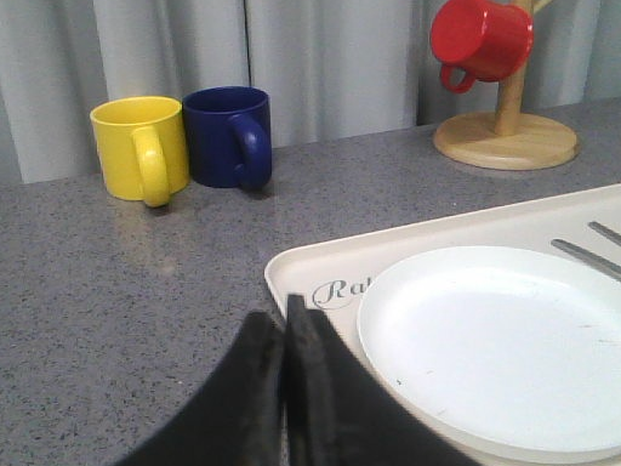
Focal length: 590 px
what depth is the spot at x=370, y=79 at
Measure in m. -> about 0.68 m
I'd like to know which is nearer the camera: the spot at x=369, y=188 or the spot at x=233, y=294. -> the spot at x=233, y=294
Find the depth of the spot at x=571, y=204. Measure in m. -> about 0.53 m
Let me know the depth of the spot at x=83, y=126. Measure in m. -> about 0.63 m
How far from the spot at x=233, y=294 is the spot at x=83, y=126, in m? -> about 0.31 m
What depth would a depth sensor at the camera report for the spot at x=136, y=171, in m? -> about 0.56 m
